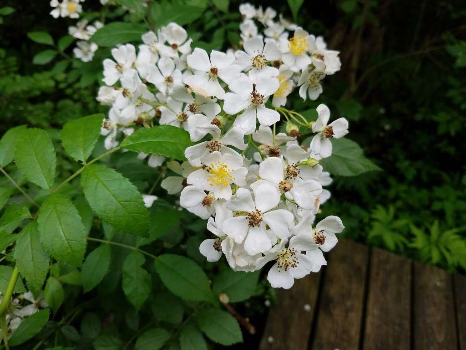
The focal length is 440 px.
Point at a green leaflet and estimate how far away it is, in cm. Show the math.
Location: (159, 141)
Endpoints: (123, 140), (193, 143)
Apparent span = sqrt((193 - 123)**2 + (143 - 140)**2) = 70 px
True span ~ 2.7 cm
Distance = focal length * true span / apparent span = 440 * 2.7 / 70 = 17.0 cm
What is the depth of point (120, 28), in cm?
24.1
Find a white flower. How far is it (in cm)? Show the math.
Location: (257, 218)
Endpoints: (254, 254), (260, 184)
Apparent span = sqrt((260 - 254)**2 + (254 - 184)**2) = 70 px
True span ~ 2.6 cm
Distance = focal length * true span / apparent span = 440 * 2.6 / 70 = 16.3 cm
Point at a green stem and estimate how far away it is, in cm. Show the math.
Location: (121, 245)
Endpoints: (88, 237), (156, 256)
Apparent span = sqrt((156 - 88)**2 + (256 - 237)**2) = 71 px
True span ~ 3.4 cm
Distance = focal length * true span / apparent span = 440 * 3.4 / 71 = 21.1 cm
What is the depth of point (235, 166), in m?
0.169
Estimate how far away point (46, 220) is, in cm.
15.9
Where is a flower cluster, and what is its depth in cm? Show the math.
Location: (220, 129)
Endpoints: (169, 24), (318, 269)
Apparent span = sqrt((318 - 169)**2 + (269 - 24)**2) = 287 px
True span ~ 11.7 cm
Distance = focal length * true span / apparent span = 440 * 11.7 / 287 = 17.9 cm
